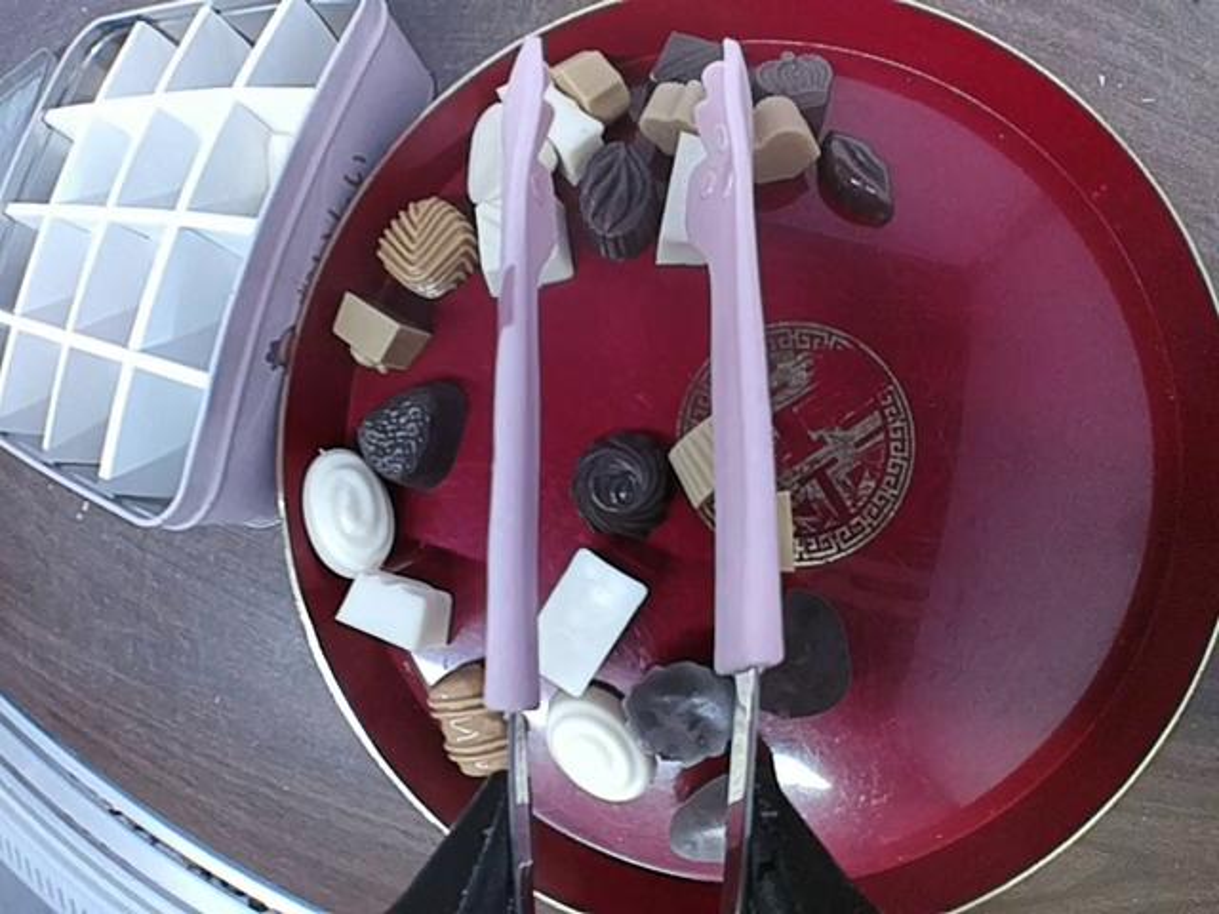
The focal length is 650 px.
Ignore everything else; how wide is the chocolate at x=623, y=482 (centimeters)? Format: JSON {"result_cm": 2.6}
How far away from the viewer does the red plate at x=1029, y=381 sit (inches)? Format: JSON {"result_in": 6.8}
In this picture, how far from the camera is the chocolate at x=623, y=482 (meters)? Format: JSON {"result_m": 0.168}
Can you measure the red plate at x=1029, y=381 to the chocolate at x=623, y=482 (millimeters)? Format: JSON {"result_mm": 130}
